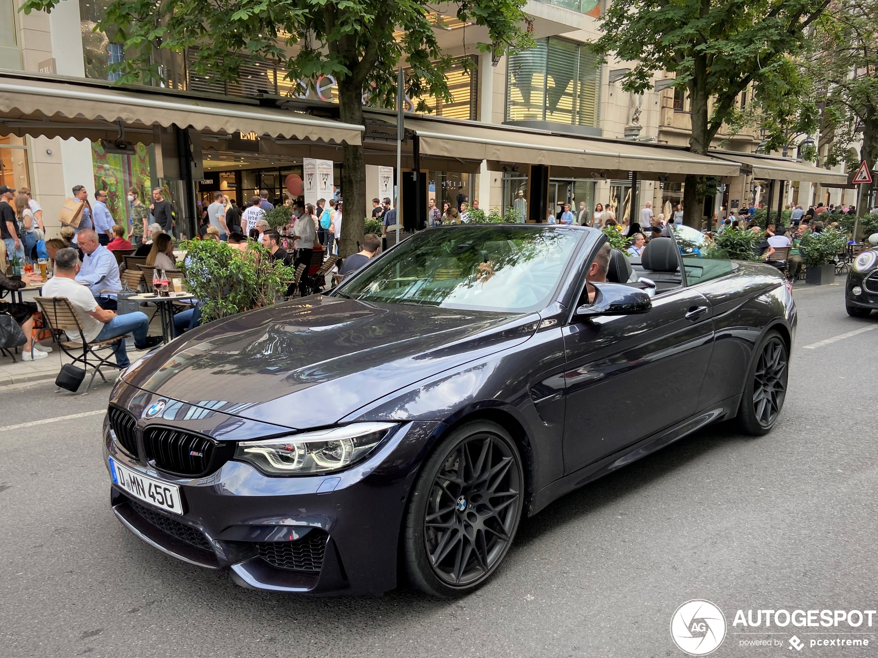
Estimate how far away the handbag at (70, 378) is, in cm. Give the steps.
Edges: (75, 365), (64, 388)
Actual size: about 23.9 cm
Size in pixels = sqrt((75 - 64)^2 + (388 - 365)^2) = 25 px
Focal length: about 670 px
Distance = focal length * actual size / size in pixels = 670 * 23.9 / 25 = 640.5 cm
